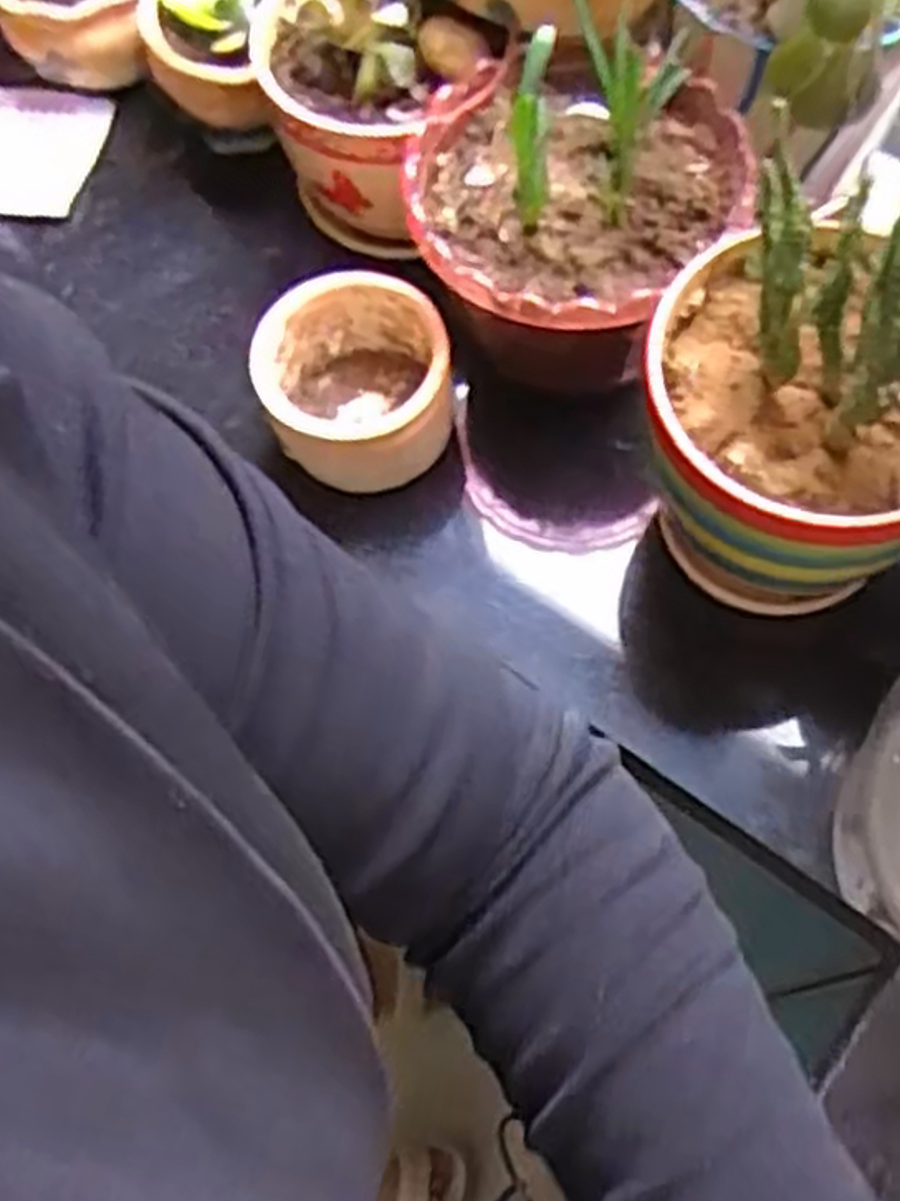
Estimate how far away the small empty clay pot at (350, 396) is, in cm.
54.5
